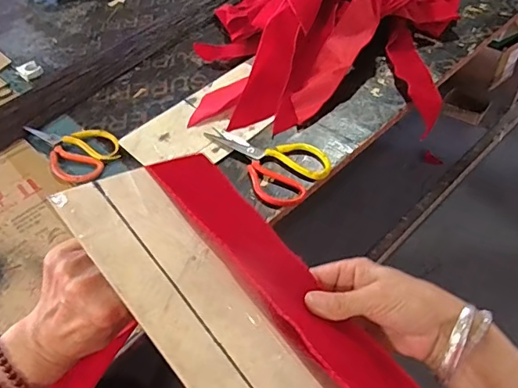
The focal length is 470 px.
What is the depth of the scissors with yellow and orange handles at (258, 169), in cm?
68.4
